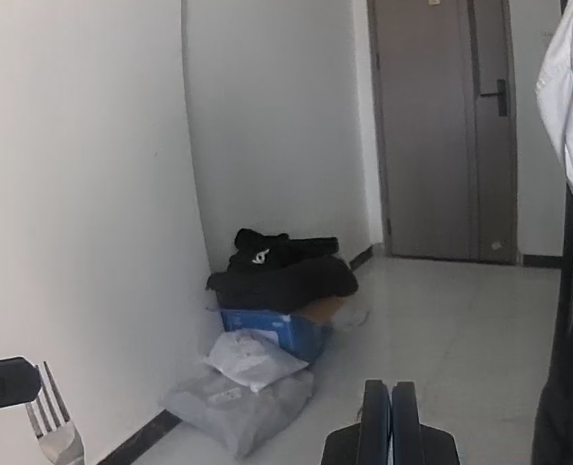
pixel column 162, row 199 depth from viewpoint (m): 1.33
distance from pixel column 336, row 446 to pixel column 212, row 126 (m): 1.53
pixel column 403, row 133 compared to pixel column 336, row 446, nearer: pixel column 336, row 446
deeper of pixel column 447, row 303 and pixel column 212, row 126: pixel column 447, row 303
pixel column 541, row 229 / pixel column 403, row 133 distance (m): 1.03
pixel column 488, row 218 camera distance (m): 2.30
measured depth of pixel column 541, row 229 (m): 2.12
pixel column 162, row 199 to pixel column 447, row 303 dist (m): 1.40
